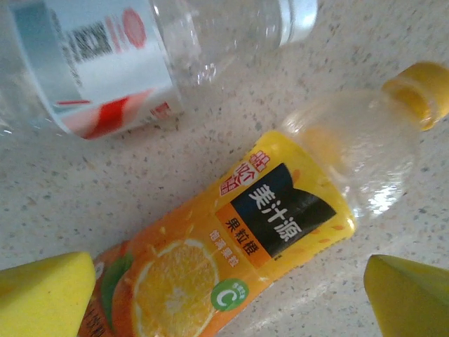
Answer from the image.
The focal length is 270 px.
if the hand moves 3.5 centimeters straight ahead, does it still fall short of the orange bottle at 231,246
no
